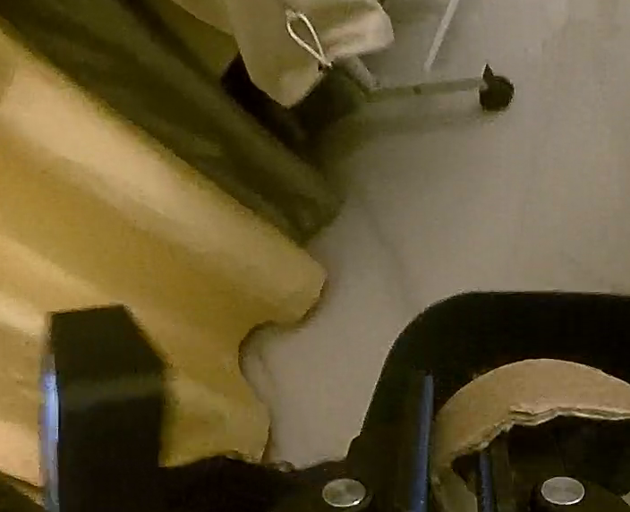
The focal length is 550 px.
(1) Tell me the distance from the viewpoint to the spot at column 34, row 23. Write numbers in words.
Solution: forty-eight centimetres
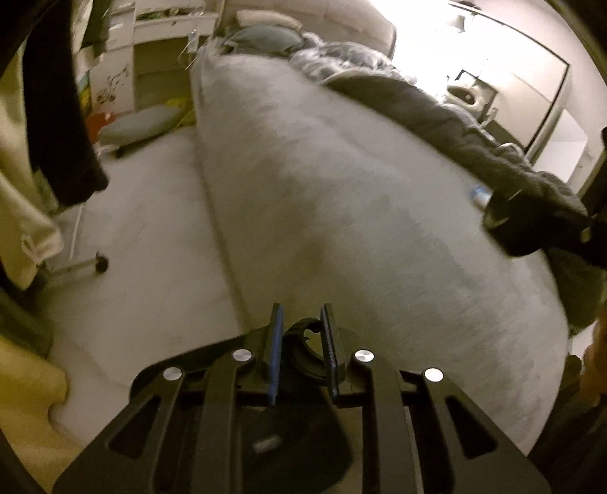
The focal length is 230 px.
(2) Tell me the distance from the viewpoint to the spot at column 145, row 152. Write numbers in words.
Solution: eighty-two centimetres
